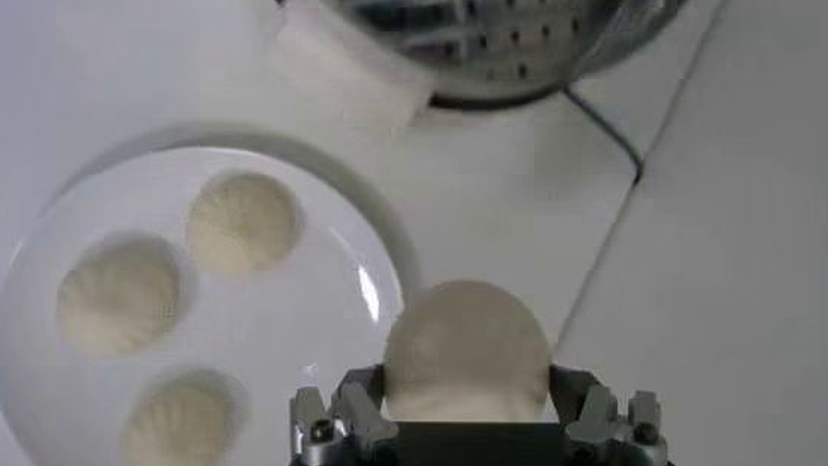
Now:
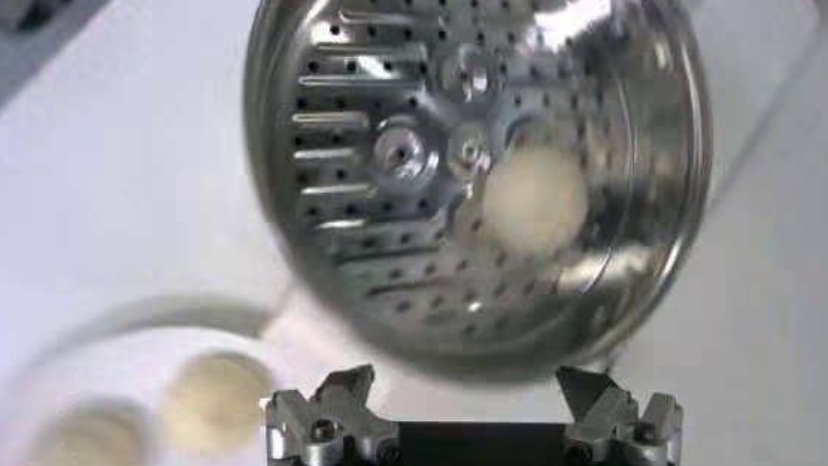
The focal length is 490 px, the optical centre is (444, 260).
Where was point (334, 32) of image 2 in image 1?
out of view
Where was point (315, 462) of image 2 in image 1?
on the gripper
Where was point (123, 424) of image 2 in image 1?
[132, 252]
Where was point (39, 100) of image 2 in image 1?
out of view
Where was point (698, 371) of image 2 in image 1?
[707, 227]
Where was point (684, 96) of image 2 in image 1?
out of view
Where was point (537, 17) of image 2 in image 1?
out of view
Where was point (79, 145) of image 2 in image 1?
out of view
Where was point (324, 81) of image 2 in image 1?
out of view
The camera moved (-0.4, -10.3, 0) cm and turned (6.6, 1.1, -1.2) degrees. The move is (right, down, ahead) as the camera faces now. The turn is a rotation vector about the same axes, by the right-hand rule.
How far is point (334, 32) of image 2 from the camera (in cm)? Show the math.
In image 1: out of view, so can't triangulate
Estimated depth ≈ 31.9 cm
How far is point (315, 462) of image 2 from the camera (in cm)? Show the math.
In image 1: it moves with the camera, so can't triangulate
Estimated depth ≈ 14.0 cm
